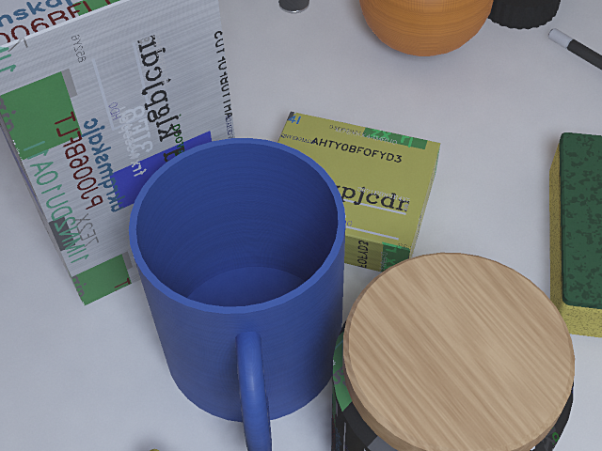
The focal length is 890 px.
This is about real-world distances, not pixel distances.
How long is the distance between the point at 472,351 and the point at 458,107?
243 millimetres

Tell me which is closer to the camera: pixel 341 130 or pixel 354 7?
pixel 341 130

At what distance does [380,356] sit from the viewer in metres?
0.315

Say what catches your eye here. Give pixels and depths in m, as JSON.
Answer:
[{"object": "mug", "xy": [244, 255], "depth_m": 0.450}, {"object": "jar", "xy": [451, 361], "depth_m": 0.314}]

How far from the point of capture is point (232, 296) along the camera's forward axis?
44.9 cm

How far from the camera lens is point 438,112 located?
525mm

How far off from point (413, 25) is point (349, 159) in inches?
3.74

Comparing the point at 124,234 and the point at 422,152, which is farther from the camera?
the point at 422,152

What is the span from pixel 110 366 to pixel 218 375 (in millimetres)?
81

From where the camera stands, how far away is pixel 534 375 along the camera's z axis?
0.310 metres

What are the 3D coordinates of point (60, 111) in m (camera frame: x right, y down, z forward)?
(-0.095, -0.045, 0.349)

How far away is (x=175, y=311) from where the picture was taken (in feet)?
1.127

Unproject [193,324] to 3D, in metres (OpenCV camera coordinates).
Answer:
(-0.042, 0.039, 0.345)

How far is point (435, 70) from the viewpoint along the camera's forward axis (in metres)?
0.546

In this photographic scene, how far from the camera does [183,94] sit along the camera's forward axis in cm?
37.8

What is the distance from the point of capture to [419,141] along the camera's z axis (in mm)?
477

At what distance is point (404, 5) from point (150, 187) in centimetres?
21.1

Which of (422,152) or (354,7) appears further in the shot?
(354,7)
